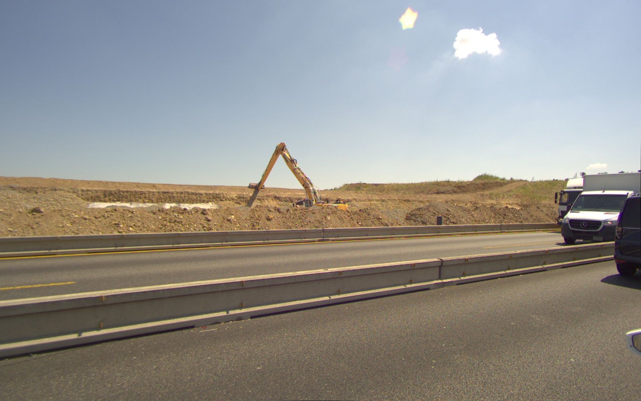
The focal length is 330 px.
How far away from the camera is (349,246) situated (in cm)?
1088

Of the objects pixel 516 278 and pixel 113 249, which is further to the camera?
pixel 113 249

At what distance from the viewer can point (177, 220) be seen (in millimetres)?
15932

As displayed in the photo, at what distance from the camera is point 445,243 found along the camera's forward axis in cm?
1222

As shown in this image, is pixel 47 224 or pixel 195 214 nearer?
pixel 47 224

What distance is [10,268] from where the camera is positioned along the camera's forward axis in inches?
260

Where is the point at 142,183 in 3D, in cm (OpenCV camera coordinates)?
(-1976, -200, 3607)

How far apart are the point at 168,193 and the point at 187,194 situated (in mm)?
2023

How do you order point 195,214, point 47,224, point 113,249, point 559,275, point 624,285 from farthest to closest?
point 195,214, point 47,224, point 113,249, point 559,275, point 624,285

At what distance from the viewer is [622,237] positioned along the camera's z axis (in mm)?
6322

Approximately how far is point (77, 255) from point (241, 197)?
32176 millimetres

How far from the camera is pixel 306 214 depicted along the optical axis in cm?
1885

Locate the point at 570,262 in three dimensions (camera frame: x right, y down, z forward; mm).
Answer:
(6456, 1481, 8578)

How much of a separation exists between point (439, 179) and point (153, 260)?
258ft

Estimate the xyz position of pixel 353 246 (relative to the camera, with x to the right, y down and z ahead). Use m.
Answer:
(1.00, 1.38, 10.82)

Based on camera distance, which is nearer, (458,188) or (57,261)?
(57,261)

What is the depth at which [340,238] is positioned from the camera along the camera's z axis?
13108 millimetres

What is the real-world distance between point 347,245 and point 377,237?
314cm

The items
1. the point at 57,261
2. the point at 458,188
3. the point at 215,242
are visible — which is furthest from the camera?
the point at 458,188

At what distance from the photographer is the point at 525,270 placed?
7.43 meters

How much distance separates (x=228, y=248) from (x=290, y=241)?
263 centimetres

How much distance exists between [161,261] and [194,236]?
311 centimetres

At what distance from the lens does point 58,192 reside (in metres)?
31.0
